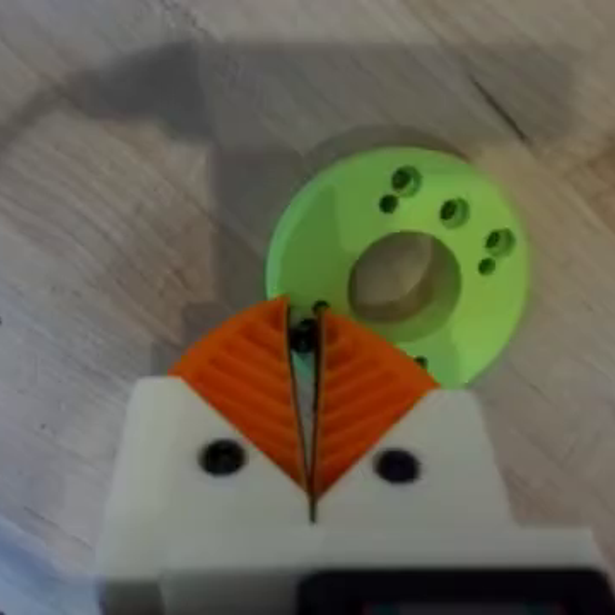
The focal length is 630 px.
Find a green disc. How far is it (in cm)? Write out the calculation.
Position in the image: (390, 190)
Endpoints: (298, 194), (522, 307)
Apparent size = √((522 − 298)² + (307 − 194)²) = 251 px
Physical size ≈ 8.4 cm
Depth = focal length × physical size / apparent size = 630 × 8.4 / 251 = 21.1 cm
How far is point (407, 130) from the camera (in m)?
0.209
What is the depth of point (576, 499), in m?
0.259
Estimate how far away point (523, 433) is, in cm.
24.7
